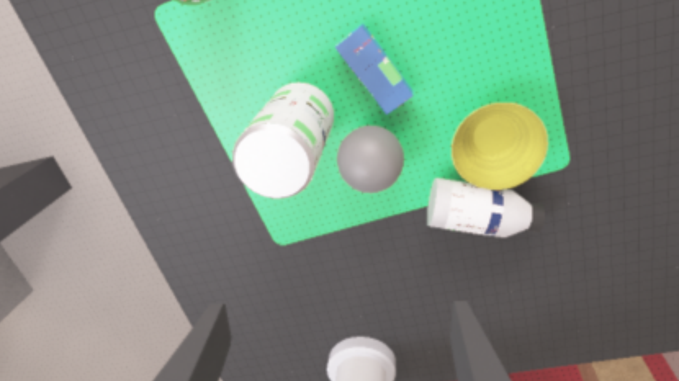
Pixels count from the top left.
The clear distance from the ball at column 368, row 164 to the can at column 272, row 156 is 13 millimeters.
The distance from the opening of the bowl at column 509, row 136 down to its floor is 30 millimeters.
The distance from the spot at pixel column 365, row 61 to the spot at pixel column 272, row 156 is 133 millimeters.
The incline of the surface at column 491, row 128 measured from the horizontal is 1 deg.
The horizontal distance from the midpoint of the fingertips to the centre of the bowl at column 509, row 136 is 135 millimeters.
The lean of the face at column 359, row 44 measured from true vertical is 89 deg.
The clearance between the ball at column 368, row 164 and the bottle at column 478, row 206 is 39 millimeters.
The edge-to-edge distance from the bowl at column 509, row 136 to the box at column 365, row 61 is 52 millimeters.
